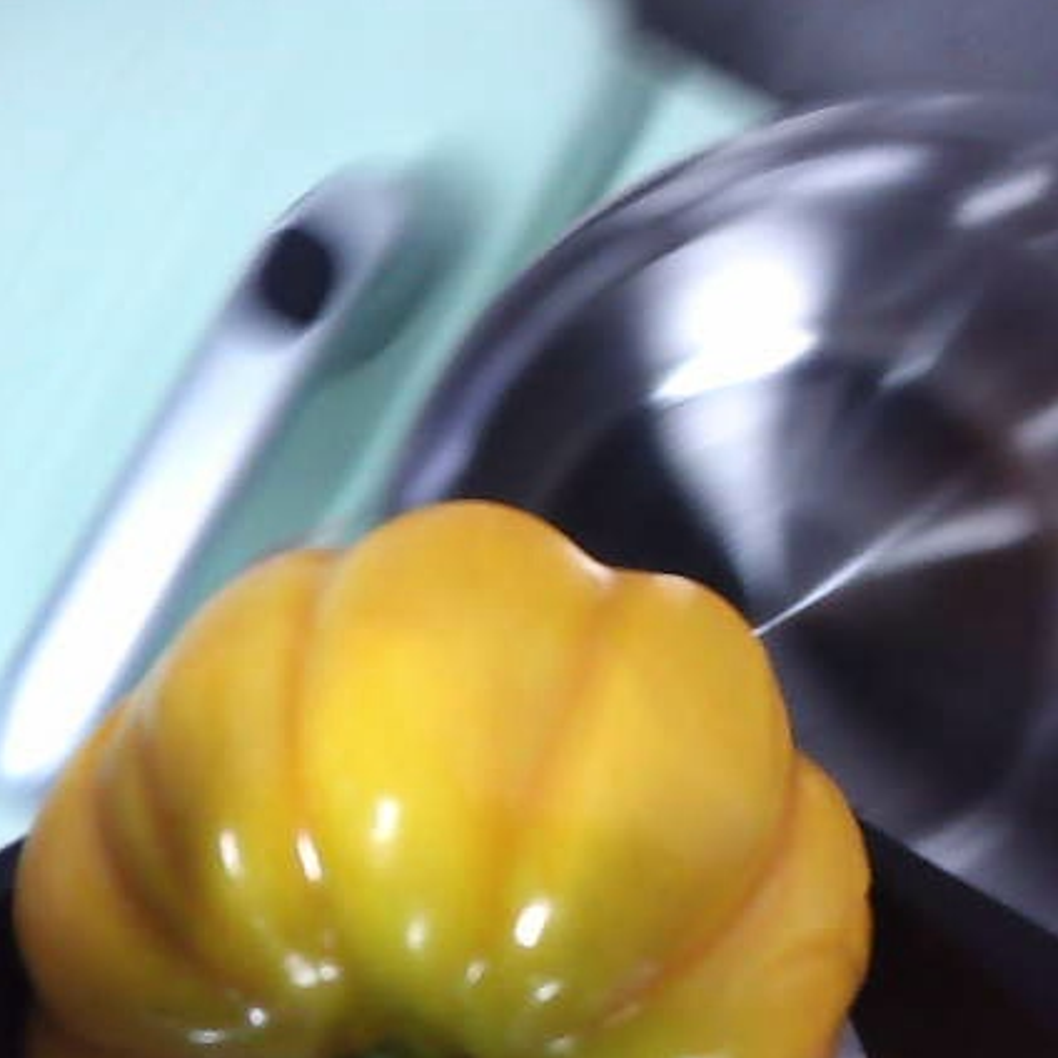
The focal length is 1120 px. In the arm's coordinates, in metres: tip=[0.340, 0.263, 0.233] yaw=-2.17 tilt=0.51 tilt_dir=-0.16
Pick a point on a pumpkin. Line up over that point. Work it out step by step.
Pumpkin: at (447, 852)
Spot straight below the gripper: (453, 856)
Offset right in the picture ≈ 0.009 m
Offset up in the picture ≈ 0.007 m
Picture right, in the arm's axes = (cos(yaw), sin(yaw)) = (cos(-2.17), sin(-2.17)) = (-0.564, -0.826)
Picture up, in the arm's axes = (-sin(yaw), cos(yaw)) = (0.826, -0.564)
Move = offset right · picture right + offset up · picture up = 0.009 · (-0.564, -0.826) + 0.007 · (0.826, -0.564) = (0.001, -0.011) m
Goal = tip + move = (0.340, 0.263) + (0.001, -0.011) = (0.341, 0.252) m
Distance to move = √(0.001² + (-0.011)²) = 0.011 m
Lined up before moving (within 0.02 m)? 0.011 < 0.02, so yes
